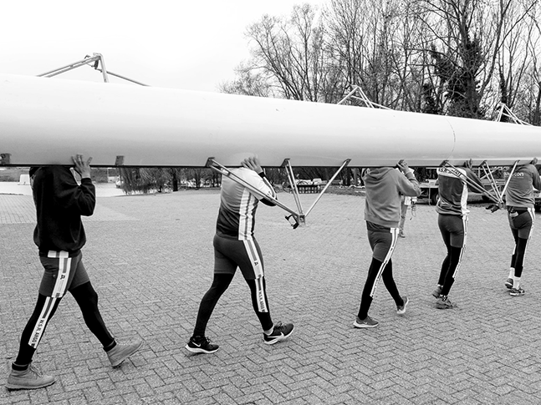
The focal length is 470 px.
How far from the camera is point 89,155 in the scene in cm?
339

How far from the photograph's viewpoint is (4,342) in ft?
14.3

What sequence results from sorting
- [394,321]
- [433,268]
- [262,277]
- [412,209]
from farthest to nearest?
[412,209] → [433,268] → [394,321] → [262,277]

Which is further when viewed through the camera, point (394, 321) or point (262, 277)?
point (394, 321)

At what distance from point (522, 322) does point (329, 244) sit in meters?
5.70

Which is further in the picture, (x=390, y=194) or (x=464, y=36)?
(x=464, y=36)

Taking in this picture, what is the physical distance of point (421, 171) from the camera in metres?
27.3

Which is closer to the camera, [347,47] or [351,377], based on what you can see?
[351,377]

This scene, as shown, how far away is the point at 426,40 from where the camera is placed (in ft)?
86.6

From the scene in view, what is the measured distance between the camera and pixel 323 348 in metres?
4.21

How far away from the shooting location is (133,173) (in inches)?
1527

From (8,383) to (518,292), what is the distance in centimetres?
560

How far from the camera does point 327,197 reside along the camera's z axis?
26536mm

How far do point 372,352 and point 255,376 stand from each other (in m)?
1.10

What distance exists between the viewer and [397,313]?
5185 mm

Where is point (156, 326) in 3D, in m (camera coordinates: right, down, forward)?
(-1.15, 1.25, 4.85)

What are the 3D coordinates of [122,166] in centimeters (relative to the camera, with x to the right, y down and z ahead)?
(-112, -27, 364)

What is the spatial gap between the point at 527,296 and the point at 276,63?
40026 millimetres

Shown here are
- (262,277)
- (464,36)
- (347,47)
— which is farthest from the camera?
(347,47)

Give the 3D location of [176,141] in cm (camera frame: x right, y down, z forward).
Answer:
(-70, -45, 355)

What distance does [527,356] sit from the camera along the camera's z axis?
397 centimetres

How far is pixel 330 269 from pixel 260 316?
3.66m

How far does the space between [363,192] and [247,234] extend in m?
25.8
